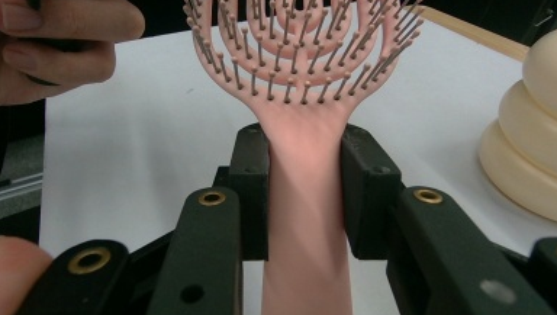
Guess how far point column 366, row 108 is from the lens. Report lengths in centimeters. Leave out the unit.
30
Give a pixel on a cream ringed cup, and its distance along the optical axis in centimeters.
column 544, row 150, 19 cm
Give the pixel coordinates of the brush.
column 300, row 70
